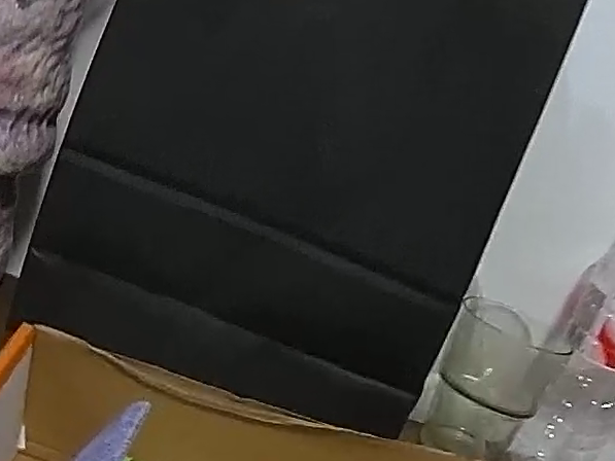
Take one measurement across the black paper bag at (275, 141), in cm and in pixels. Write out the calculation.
True size ≈ 24.8 cm
Opposite edges: (89, 69), (493, 226)
Apparent size = √((493 - 89)² + (226 - 69)²) = 433 px
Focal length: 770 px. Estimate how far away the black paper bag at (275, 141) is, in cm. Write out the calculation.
Distance = focal length · true size / apparent size = 770 · 24.8 / 433 = 44.1 cm
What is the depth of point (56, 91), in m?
0.447
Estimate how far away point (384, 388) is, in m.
0.459
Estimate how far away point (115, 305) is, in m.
0.443
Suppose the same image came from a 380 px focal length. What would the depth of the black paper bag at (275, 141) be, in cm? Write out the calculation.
Distance = focal length · true size / apparent size = 380 · 24.8 / 433 = 21.8 cm
